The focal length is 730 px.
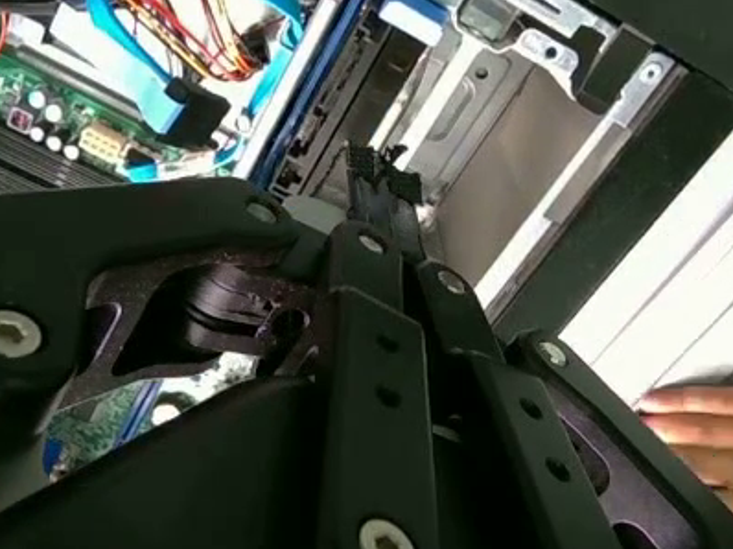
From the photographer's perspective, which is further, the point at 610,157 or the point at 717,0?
the point at 610,157

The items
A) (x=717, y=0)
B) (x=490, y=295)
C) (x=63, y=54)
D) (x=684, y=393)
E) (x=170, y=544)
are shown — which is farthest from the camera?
(x=684, y=393)

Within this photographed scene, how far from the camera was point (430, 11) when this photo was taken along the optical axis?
0.606ft

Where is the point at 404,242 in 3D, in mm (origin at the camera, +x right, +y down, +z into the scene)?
(7, -7, 147)

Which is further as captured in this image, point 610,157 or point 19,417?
point 610,157

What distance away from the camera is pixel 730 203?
383mm

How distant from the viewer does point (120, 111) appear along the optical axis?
34.9 cm

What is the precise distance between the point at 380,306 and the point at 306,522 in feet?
0.12

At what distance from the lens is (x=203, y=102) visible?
15.4 centimetres

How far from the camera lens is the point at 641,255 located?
399 millimetres

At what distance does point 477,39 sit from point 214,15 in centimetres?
12.3

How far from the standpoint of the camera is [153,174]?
1.018 feet

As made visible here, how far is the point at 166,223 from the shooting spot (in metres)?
0.10

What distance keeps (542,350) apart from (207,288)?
57 mm

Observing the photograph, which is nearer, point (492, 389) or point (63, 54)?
point (492, 389)

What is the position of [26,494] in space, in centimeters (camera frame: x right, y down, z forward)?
(-3.3, 2.1, 6.9)

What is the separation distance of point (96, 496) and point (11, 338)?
18 mm

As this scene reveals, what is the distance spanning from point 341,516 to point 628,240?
0.16m

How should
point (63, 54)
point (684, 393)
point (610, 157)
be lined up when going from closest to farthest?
1. point (610, 157)
2. point (63, 54)
3. point (684, 393)

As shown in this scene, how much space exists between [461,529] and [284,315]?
0.05 metres

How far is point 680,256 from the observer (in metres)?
0.40

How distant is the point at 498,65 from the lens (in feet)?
1.13

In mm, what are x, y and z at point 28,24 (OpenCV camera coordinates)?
(-158, -117, 327)
